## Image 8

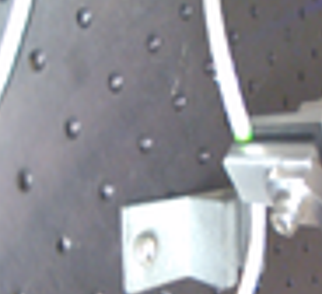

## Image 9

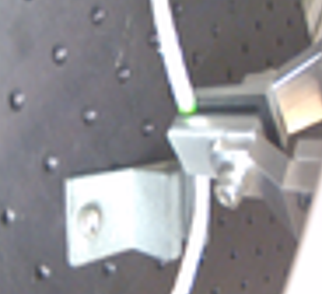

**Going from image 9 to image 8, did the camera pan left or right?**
Left.

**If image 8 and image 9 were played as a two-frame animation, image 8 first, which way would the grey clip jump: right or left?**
Left.

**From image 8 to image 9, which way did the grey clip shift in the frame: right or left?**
Left.

